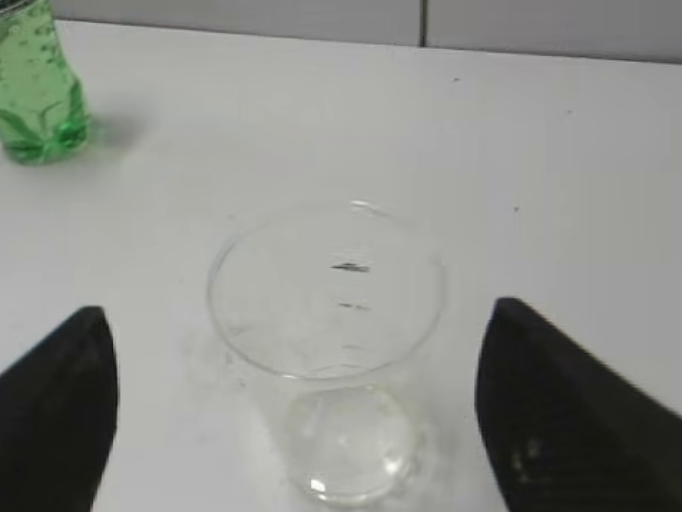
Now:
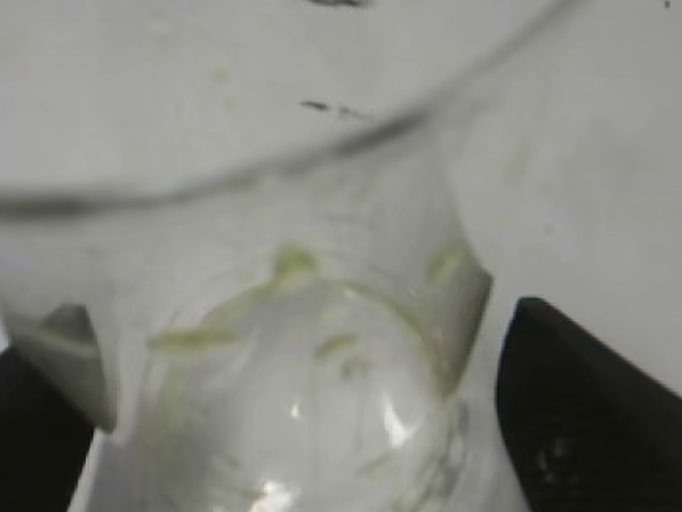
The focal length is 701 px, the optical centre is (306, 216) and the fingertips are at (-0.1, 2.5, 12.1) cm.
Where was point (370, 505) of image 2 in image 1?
[384, 478]
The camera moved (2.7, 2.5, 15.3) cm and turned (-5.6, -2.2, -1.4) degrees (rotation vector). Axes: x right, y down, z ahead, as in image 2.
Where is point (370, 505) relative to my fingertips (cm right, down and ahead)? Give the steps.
Same point in image 1: (384, 478)
Lens distortion: small
With the camera's turn undone = (384, 478) rotated by (5.6, 2.2, 1.4) degrees = (403, 406)
Disparity in y = 406 − 505 = -99 px
Pixels from centre = 406 − 216 = 190 px
Depth = (focal length × move down − pixels from centre × move ahead) ÷ disparity = (701 × 2.5 − 190 × 15.3) ÷ (-99) = (1752.5 − 2907) ÷ (-99) = -1154.5 ÷ (-99) = 11.7 cm
Right of the camera = (x − centre x) × depth ÷ focal length = (370 − 306) × 11.7 ÷ 701 = 1.1 cm
Down from the camera = (y − centre y) × depth ÷ focal length = (505 − 216) × 11.7 ÷ 701 = 4.8 cm
From the fingertips = (right, down, depth) − fingertips = (1.1, 4.8, 11.7) − (-0.1, 2.5, 12.1) = (1.2, 2.3, -0.4) cm
Between the fingers? no
